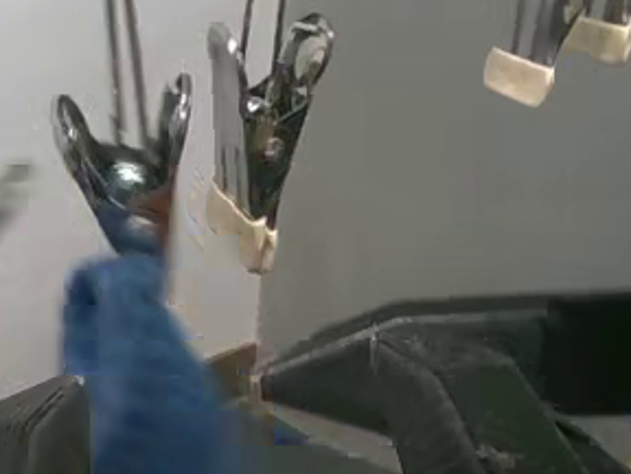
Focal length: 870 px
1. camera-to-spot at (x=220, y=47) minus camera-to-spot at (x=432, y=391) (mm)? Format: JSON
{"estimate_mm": 120}
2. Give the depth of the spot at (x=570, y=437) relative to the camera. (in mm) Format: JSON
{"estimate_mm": 79}
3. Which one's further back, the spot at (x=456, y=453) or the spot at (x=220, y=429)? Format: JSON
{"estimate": "spot at (x=220, y=429)"}
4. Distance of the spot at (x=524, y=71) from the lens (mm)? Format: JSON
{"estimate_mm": 235}
